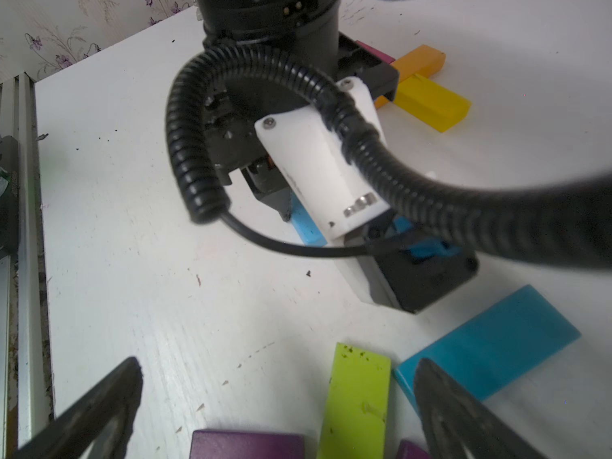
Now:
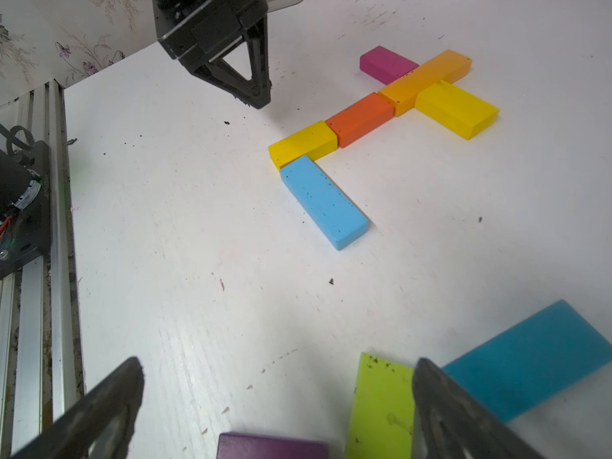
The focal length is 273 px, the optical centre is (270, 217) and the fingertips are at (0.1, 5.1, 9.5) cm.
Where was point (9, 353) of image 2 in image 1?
out of view
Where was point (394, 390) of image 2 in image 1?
[369, 378]
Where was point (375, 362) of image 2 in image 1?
[349, 351]
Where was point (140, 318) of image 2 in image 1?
[114, 317]
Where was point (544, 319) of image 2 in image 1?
[511, 304]
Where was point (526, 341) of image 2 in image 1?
[495, 325]
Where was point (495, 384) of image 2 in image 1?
[466, 368]
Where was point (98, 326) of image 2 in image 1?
[69, 327]
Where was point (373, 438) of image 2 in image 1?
[347, 428]
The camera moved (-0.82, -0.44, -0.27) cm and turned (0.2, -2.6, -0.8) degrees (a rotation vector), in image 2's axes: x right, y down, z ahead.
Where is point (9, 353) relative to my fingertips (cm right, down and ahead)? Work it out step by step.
In image 1: out of view, so can't triangulate
Depth ≈ 22.4 cm
Right of the camera ≈ -21.6 cm
Down from the camera ≈ 10.5 cm
From the fingertips = (right, down, depth) - fingertips = (-21.6, 10.5, 22.4) - (0.1, 5.1, 9.5) = (-21.7, 5.4, 12.9) cm
If I closed now, would that point be between the fingertips? no
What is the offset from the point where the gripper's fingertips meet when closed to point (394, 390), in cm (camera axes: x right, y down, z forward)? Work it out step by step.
In image 1: (369, 378)
Lens distortion: small
Corrected for the turn = (369, 378) rotated by (-0.2, 2.6, 0.8) degrees = (381, 384)
Disparity in x = 381 - 394 = -13 px
Pixels from centre = 381 - 270 = 111 px
Depth = (focal length × move right - pixels from centre × move ahead) / disparity = (273 × (-0.82) - 111 × (-0.27)) / (-13) = (-223.86 - (-29.97)) / (-13) = -193.89 / (-13) = 14.9 cm
Right of the camera ≈ 6.8 cm
Down from the camera ≈ 8.8 cm
From the fingertips = (right, down, depth) - fingertips = (6.8, 8.8, 14.9) - (0.1, 5.1, 9.5) = (6.7, 3.7, 5.4) cm
If I closed now, would that point be between the fingertips? no
